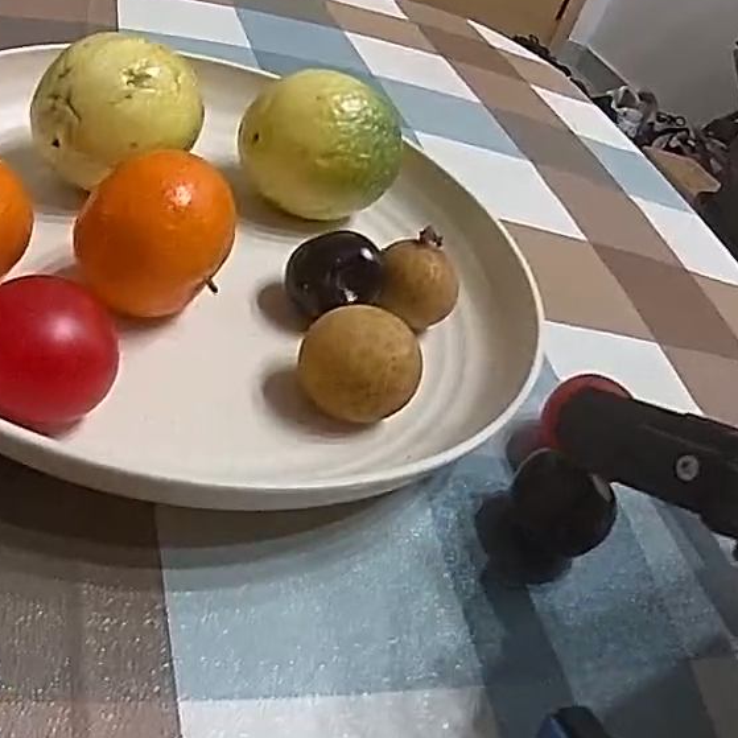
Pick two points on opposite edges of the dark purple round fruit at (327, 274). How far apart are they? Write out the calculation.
Actual size ≈ 2.6 cm
Edge pixels: (285, 287), (380, 258)
Size in pixels = sqrt((380 - 285)^2 + (287 - 258)^2) = 99 px
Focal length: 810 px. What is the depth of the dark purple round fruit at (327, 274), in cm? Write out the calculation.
Depth = focal length * actual size / size in pixels = 810 * 2.6 / 99 = 21.3 cm
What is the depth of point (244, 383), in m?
0.197
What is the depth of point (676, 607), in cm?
19.5
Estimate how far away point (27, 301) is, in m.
0.152
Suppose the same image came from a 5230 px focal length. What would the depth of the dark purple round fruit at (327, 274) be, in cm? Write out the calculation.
Depth = focal length * actual size / size in pixels = 5230 * 2.6 / 99 = 137.4 cm
